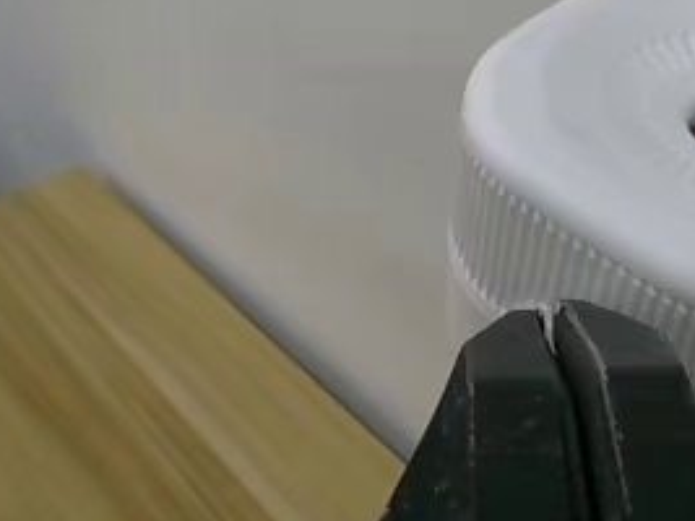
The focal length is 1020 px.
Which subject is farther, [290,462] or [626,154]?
[290,462]

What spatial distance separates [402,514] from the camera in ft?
0.23

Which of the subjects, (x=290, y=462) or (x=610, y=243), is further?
(x=290, y=462)

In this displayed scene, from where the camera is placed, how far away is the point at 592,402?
7.4 centimetres

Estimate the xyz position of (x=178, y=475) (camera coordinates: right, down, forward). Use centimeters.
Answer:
(-6.9, 8.9, 43.8)

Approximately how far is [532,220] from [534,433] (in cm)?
3.7

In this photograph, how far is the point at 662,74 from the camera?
0.378 feet

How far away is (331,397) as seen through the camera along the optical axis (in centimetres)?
45.8

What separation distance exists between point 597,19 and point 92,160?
0.54 m

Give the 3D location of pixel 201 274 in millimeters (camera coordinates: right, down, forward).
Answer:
(-74, 7, 541)

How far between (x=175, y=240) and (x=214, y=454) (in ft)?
0.53

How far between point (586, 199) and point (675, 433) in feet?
0.12

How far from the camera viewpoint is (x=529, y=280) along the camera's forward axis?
0.352 feet

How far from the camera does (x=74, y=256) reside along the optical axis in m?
0.57

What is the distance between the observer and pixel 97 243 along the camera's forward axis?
580 millimetres

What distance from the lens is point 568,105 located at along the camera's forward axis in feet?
0.36

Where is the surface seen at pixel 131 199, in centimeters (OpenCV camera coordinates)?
(-12.1, -3.5, 60.2)

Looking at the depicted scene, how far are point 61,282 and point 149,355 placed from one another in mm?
86

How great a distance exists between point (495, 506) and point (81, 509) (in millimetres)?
394

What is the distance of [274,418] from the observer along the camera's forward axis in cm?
45.3
